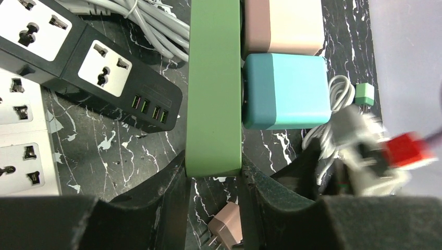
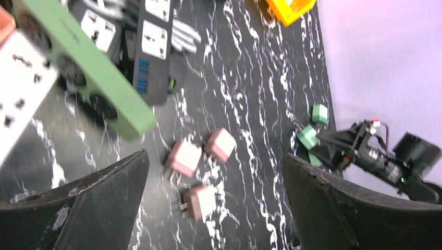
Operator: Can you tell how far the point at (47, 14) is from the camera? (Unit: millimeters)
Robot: 201
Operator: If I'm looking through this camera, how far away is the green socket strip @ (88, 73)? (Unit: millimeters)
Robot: 216
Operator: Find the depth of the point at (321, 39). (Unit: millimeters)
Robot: 684
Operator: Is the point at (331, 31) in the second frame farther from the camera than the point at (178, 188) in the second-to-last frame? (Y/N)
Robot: Y
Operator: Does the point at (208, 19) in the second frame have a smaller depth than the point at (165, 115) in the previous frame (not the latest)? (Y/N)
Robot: N
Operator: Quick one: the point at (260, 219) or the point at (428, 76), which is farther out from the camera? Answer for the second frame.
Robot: point at (428, 76)
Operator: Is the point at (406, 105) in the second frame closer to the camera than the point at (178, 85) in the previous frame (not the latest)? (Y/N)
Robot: N
